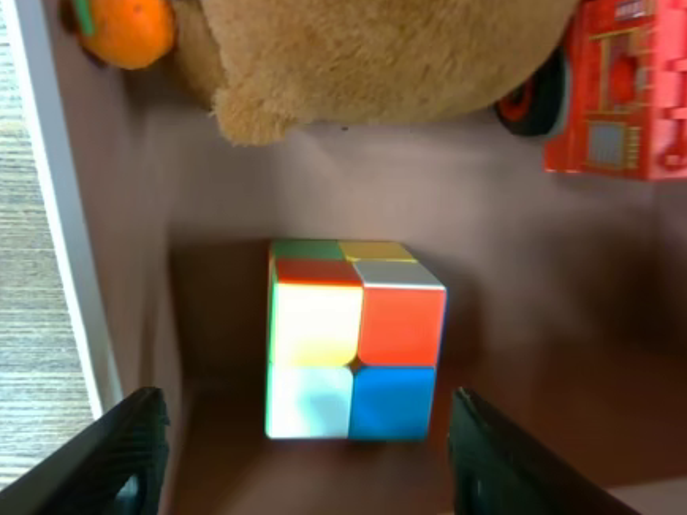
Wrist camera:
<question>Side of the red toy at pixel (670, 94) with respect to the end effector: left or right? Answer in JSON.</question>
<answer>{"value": "right"}</answer>
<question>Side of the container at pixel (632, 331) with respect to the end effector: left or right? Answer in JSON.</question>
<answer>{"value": "right"}</answer>
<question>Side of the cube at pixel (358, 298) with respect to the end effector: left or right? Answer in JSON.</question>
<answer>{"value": "right"}</answer>
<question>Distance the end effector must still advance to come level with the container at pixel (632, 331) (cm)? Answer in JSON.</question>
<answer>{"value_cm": 10.1}</answer>
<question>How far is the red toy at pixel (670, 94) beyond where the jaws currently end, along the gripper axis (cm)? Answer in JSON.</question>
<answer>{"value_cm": 5.4}</answer>
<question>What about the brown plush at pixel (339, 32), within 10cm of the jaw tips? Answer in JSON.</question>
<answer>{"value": true}</answer>
